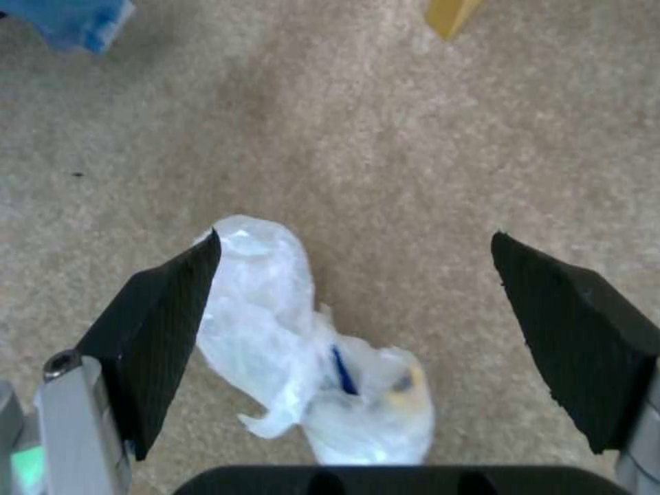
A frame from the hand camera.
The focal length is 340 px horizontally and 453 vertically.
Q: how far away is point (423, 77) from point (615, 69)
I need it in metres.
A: 0.180 m
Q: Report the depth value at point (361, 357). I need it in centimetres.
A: 19.5 cm
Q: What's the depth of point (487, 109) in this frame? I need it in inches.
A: 10.8 in
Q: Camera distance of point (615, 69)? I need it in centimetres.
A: 29.7 cm
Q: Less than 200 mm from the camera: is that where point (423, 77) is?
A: no
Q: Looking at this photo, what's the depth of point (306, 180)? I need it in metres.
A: 0.246 m
